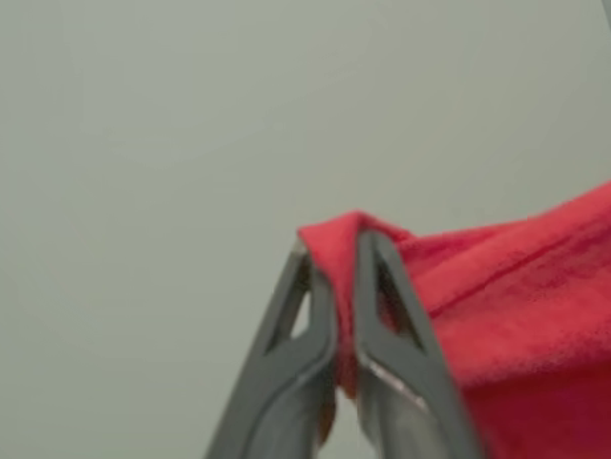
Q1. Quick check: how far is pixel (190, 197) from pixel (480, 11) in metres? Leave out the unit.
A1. 0.295

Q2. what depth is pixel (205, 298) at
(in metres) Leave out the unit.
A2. 0.567

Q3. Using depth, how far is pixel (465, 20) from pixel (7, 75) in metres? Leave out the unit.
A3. 0.384

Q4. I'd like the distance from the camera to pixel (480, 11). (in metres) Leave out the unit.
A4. 0.549

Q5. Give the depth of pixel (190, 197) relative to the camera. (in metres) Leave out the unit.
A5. 0.558

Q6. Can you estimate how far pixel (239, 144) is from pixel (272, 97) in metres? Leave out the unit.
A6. 0.048

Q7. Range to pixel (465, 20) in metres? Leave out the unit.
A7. 0.549

